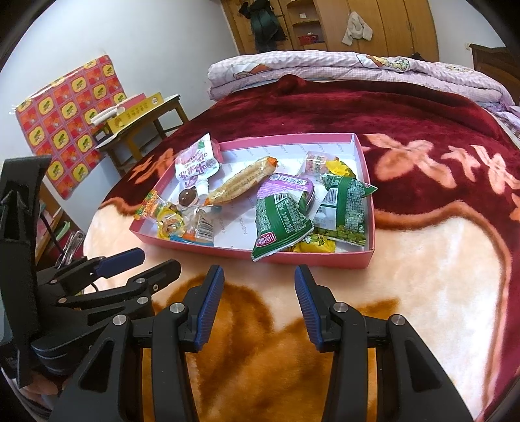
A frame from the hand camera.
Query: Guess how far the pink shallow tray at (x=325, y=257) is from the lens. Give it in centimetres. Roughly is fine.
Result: 15 cm.
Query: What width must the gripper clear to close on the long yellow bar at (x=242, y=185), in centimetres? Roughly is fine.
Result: 2 cm.
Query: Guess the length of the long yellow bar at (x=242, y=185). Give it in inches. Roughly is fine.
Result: 4 in.
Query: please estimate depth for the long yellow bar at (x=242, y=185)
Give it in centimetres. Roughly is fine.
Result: 22 cm.
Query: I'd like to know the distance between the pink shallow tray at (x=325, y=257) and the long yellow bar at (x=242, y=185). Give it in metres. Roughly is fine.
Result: 0.12 m.
